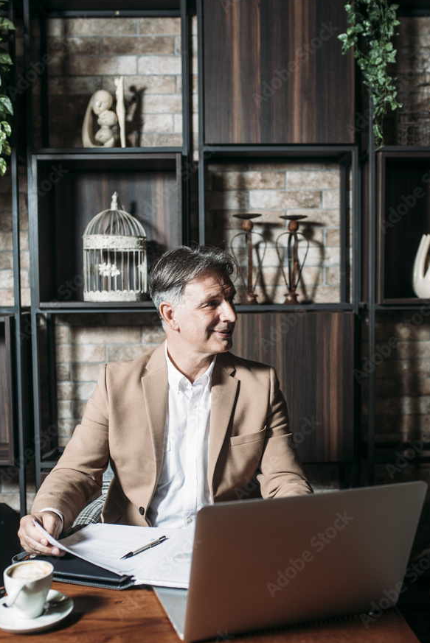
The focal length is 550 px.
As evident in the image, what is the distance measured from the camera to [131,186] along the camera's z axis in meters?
2.61

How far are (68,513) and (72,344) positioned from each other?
4.74 ft

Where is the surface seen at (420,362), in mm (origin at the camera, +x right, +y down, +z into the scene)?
(1015, 204, 2728)

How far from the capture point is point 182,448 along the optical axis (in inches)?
62.8

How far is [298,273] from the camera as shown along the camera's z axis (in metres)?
2.57

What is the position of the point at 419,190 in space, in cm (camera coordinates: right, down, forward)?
(97, -62, 266)

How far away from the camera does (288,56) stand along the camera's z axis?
2.34 m

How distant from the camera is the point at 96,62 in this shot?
2.63 meters

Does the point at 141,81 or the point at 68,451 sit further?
the point at 141,81

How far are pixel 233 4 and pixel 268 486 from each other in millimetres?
1950

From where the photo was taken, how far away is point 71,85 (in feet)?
8.63

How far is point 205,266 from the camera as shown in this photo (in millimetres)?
1659

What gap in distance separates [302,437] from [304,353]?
357 mm

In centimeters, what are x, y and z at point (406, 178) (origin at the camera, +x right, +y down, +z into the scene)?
(91, -68, 265)

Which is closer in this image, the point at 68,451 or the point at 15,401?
the point at 68,451

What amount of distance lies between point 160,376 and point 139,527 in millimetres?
500

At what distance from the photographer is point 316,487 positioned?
2703 millimetres

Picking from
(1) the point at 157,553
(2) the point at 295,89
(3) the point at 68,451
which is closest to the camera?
(1) the point at 157,553

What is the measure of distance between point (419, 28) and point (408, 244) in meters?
1.03

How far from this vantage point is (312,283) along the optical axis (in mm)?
2683

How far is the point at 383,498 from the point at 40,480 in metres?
1.89

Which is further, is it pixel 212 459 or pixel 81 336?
pixel 81 336

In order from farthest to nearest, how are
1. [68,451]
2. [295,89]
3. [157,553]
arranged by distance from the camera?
[295,89]
[68,451]
[157,553]
